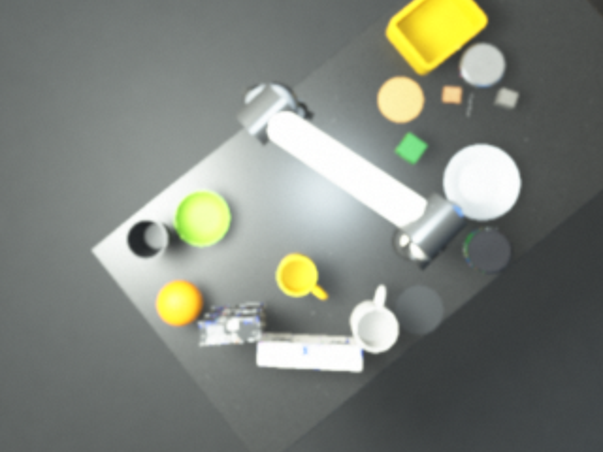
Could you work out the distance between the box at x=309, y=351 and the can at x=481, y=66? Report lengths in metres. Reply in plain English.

The 3D distance between the box at x=309, y=351 and the can at x=481, y=66 comes to 0.62 m.

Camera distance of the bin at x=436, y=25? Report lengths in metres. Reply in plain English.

The camera sees the bin at x=436, y=25 at a depth of 1.45 m.

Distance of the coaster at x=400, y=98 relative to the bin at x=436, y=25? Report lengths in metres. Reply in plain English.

The segment joining the bin at x=436, y=25 and the coaster at x=400, y=98 has a length of 0.16 m.

